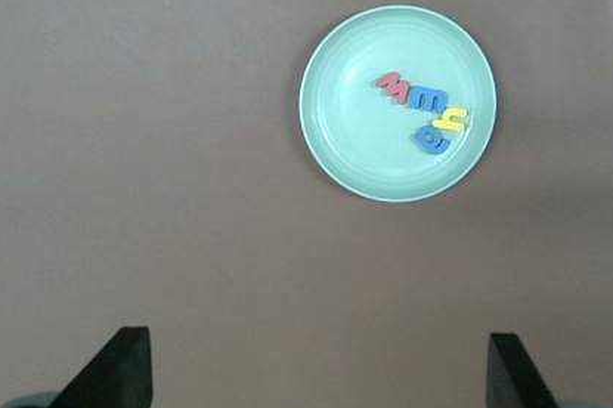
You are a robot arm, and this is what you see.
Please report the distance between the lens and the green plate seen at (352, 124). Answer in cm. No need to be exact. approx. 61 cm
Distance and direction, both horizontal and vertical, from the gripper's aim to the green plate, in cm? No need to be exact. 1 cm right, 4 cm up
